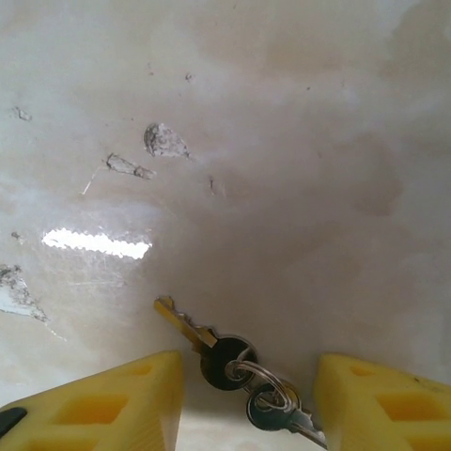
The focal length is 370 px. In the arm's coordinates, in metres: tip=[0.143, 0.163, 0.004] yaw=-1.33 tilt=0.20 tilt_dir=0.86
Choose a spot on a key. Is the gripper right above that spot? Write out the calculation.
Key: at (265, 417)
Going straight down, the gripper lands at: (252, 369)
Gap right in the image: about 0.004 m
Gap up in the image: about -0.011 m
Image right, in the arm's axes = (cos(yaw), sin(yaw)) = (cos(-1.33), sin(-1.33)) = (0.238, -0.971)
Image up, in the arm's axes = (-sin(yaw), cos(yaw)) = (0.971, 0.238)
Move = gap right * image right + gap up * image up = 0.004 * (0.238, -0.971) + (-0.011) * (0.971, 0.238) = (-0.010, -0.007) m
New position = tip + move = (0.143, 0.163) + (-0.010, -0.007) = (0.133, 0.156) m
Length of the move = sqrt((-0.010)^2 + (-0.007)^2) = 0.012 m
Lined up (within 0.02 m)? 0.012 < 0.02, so yes
